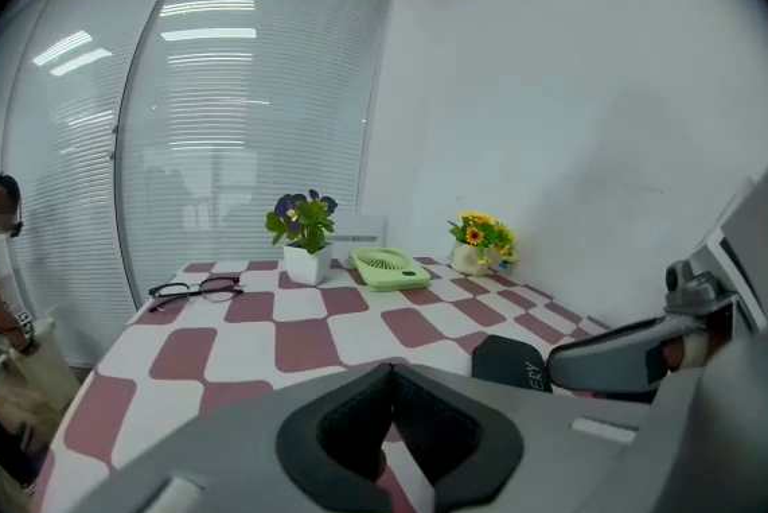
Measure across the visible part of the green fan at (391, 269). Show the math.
Actual size ≈ 12.9 cm
Opposite edges: (358, 269), (424, 269)
Apparent size = 424 − 358 = 66 px
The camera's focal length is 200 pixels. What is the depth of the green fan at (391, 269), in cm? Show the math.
Depth = focal length × actual size / apparent size = 200 × 12.9 / 66 = 39.1 cm
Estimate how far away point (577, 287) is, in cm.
38.8
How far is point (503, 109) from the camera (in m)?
0.502
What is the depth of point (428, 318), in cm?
28.6
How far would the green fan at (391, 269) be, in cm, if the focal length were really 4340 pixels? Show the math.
Depth = focal length × actual size / apparent size = 4340 × 12.9 / 66 = 848.3 cm
